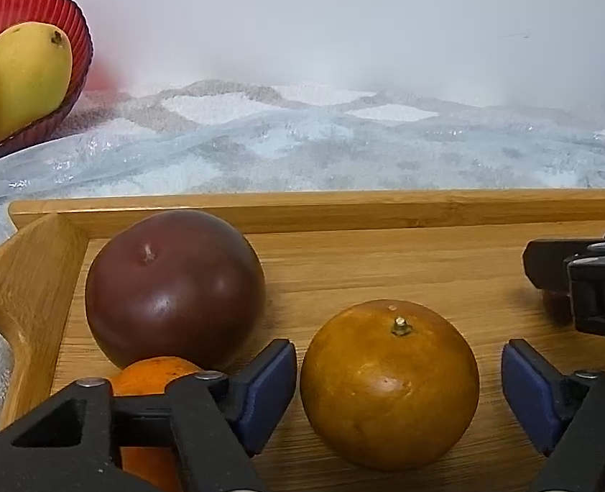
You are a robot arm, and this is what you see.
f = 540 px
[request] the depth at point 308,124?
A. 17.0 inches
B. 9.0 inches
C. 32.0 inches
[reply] A.
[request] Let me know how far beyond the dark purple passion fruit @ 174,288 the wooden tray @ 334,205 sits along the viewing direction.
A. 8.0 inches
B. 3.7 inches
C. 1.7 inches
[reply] B.
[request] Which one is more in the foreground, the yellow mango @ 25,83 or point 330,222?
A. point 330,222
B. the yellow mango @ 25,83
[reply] A.
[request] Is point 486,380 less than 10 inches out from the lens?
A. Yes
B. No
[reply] A.
